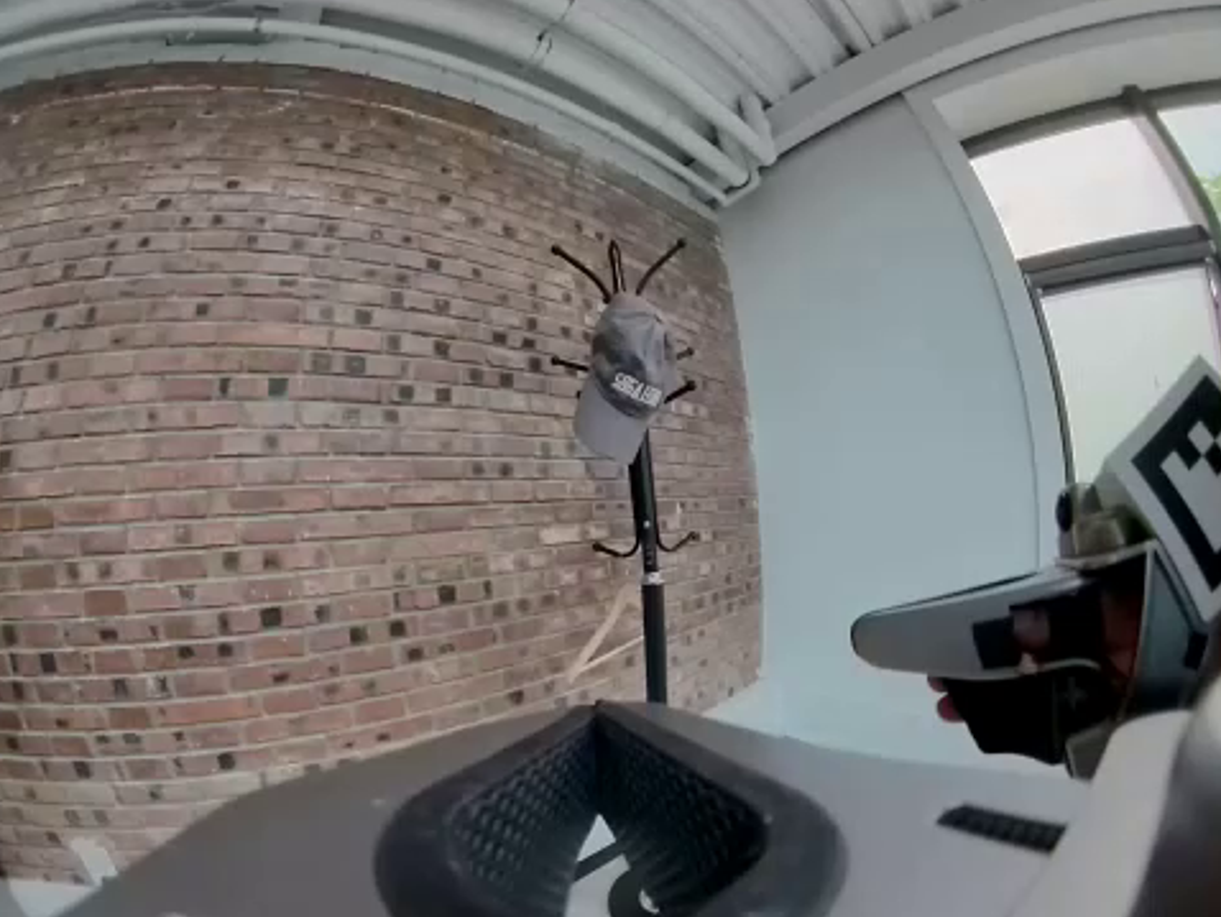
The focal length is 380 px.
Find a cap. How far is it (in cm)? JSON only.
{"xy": [632, 379], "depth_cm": 57.4}
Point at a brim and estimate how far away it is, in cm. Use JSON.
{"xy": [604, 430], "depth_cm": 61.4}
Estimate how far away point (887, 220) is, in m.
1.056
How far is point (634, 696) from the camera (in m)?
1.194
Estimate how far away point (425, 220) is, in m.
0.847
